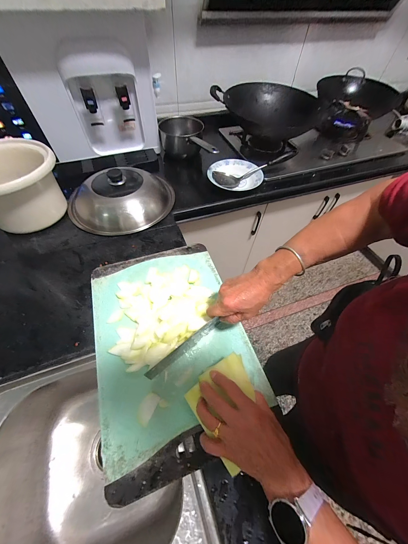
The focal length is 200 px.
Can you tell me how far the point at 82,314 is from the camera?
0.446 meters

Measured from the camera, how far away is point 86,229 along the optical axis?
0.582m

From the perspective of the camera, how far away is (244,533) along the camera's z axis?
28.7 cm

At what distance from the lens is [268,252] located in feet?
3.455

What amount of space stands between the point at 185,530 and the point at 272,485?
179 mm

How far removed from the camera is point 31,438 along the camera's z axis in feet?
1.403

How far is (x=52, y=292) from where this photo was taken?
471mm

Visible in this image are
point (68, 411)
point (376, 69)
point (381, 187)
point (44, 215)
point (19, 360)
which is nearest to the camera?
point (381, 187)

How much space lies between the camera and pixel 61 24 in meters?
0.471

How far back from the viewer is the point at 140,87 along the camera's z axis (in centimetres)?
67.2

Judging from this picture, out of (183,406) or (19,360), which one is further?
(19,360)

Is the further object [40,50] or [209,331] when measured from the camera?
[40,50]

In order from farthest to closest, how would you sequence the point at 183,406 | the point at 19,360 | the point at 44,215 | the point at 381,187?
the point at 44,215
the point at 19,360
the point at 183,406
the point at 381,187

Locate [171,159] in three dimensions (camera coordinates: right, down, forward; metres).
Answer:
(-0.130, -0.441, 0.798)

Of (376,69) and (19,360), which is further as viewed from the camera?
(376,69)

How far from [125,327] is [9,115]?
0.711 meters

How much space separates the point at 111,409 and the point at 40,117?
0.829 meters

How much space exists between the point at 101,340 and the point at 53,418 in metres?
0.269

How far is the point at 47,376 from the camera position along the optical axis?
407 mm

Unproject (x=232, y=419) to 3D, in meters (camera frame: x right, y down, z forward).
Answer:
(0.042, 0.212, 0.292)

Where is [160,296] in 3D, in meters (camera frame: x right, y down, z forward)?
(-0.097, 0.054, 0.456)

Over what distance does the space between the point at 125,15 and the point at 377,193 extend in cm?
70.2

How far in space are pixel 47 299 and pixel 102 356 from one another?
7.96 inches
